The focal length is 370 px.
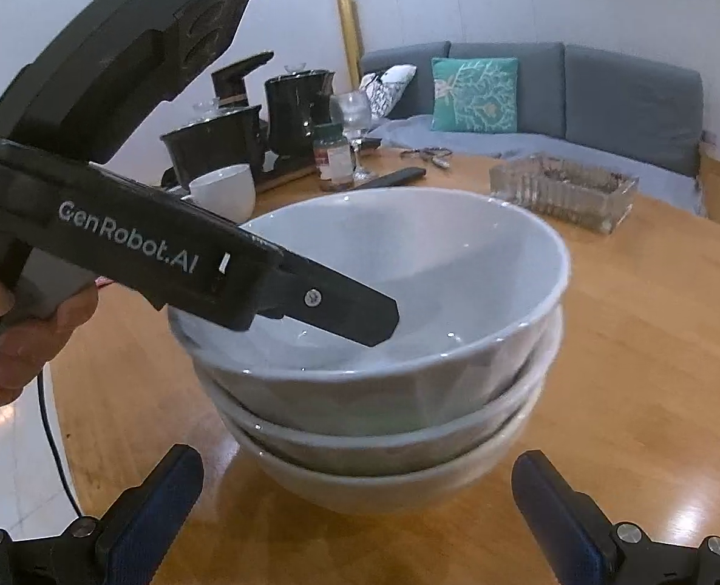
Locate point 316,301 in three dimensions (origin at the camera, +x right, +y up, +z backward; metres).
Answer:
(-0.013, -0.003, -0.112)

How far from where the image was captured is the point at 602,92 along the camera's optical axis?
1116 millimetres

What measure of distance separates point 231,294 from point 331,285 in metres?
0.04

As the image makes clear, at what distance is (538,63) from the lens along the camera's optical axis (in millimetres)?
1268

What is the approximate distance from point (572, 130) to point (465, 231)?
62.60 inches

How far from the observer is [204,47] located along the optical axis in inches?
4.57

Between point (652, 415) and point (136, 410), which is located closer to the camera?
point (652, 415)

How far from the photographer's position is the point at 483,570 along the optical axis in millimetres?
101

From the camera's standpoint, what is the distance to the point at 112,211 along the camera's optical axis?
6.6cm

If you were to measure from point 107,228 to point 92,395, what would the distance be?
0.688ft

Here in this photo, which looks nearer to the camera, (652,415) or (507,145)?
(652,415)

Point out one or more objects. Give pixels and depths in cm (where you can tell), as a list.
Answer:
- top bowl (417, 253): 15.8 cm
- white cup (226, 190): 41.0 cm
- bottom bowl (375, 487)

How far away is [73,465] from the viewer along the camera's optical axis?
15.4cm

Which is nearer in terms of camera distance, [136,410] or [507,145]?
[136,410]

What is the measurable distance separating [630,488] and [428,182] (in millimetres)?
447

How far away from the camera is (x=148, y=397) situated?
0.656ft

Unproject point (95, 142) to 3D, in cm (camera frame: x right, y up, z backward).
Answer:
(-8.0, 5.0, -8.7)

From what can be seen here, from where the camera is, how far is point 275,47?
67.27 inches
